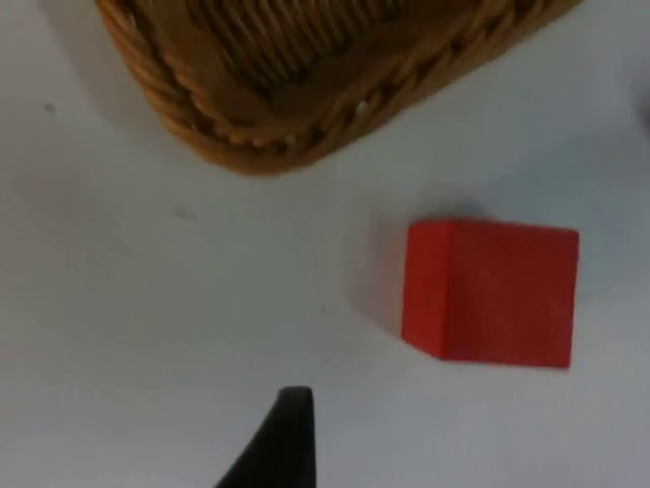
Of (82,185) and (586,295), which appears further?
(586,295)

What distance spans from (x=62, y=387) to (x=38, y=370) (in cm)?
1.1

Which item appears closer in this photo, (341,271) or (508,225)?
(508,225)

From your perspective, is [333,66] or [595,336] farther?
[595,336]

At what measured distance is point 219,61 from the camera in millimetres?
226

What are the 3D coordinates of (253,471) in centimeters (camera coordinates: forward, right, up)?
(11.3, -1.4, -3.9)

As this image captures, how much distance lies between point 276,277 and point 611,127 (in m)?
0.16

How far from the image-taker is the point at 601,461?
0.27 metres

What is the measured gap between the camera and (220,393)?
24.5 cm

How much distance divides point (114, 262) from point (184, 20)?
0.09 m

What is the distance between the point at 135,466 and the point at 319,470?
2.81 inches

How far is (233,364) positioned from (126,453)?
5.2 cm

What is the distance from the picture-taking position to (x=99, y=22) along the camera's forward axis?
0.770 ft

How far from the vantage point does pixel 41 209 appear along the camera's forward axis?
0.23 metres

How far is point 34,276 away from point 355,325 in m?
0.12

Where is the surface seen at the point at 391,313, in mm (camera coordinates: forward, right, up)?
(256, 26, -24)

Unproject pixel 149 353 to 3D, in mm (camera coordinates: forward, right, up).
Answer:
(241, -69, -38)

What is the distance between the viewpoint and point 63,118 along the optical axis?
23.4 centimetres

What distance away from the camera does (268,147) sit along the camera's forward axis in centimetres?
18.8

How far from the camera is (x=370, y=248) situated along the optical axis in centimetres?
25.5

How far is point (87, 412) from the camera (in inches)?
9.34
